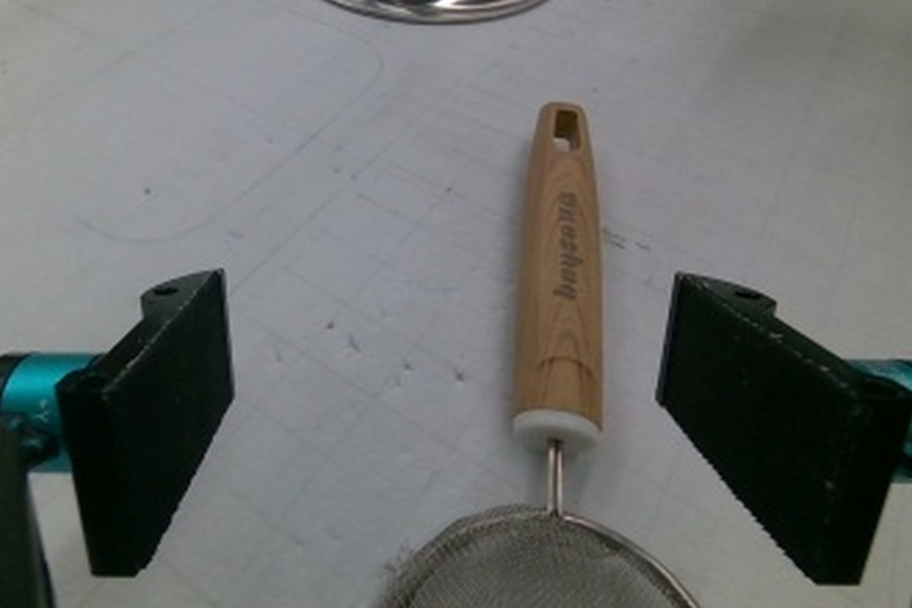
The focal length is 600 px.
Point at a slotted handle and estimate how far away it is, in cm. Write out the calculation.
Position in the image: (559, 291)
Edge pixels: (520, 276), (598, 276)
Span in the image = 598 - 520 = 78 px
Physical span ~ 2.1 cm
Distance from the camera = focal length * physical span / span in the image = 600 * 2.1 / 78 = 16.2 cm
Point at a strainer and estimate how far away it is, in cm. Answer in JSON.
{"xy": [518, 556], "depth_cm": 12.7}
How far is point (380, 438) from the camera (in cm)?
15.1
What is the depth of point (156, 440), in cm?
7.6
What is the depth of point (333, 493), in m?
0.142
